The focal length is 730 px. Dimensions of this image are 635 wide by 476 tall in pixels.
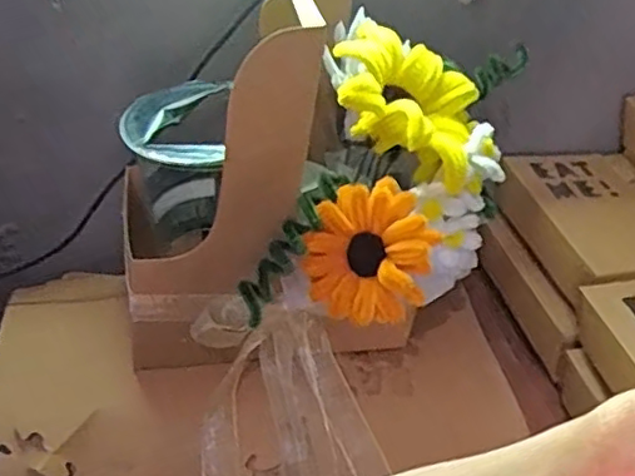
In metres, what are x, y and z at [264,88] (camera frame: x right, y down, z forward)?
(-0.025, -0.071, 0.346)

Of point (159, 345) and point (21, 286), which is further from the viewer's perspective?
point (21, 286)

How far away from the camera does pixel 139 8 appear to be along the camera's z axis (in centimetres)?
50.2

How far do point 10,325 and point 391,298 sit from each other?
26.4 centimetres

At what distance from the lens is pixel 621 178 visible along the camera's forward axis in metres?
0.595

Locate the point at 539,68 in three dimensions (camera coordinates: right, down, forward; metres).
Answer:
(0.181, -0.139, 0.604)

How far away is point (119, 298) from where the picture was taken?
51.1cm

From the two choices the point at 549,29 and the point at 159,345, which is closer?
the point at 159,345

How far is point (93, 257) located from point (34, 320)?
6.5 centimetres

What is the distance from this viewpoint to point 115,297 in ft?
1.679

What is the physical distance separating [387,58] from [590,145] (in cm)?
31.7

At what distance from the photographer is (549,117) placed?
63.1cm

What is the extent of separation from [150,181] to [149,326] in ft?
0.293

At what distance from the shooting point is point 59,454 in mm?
413

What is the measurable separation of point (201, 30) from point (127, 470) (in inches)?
11.84

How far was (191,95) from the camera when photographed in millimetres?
426

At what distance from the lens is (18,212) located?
1.707ft

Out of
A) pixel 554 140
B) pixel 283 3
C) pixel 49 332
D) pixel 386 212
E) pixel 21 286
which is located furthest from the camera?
pixel 554 140

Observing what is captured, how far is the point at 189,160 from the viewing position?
364 mm

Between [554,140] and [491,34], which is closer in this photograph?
[491,34]

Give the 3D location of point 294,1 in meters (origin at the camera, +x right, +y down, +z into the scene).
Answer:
(-0.013, -0.139, 0.433)

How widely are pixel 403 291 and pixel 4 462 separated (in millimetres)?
250

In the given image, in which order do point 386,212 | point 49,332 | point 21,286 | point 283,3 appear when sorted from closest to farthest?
point 386,212 < point 283,3 < point 49,332 < point 21,286
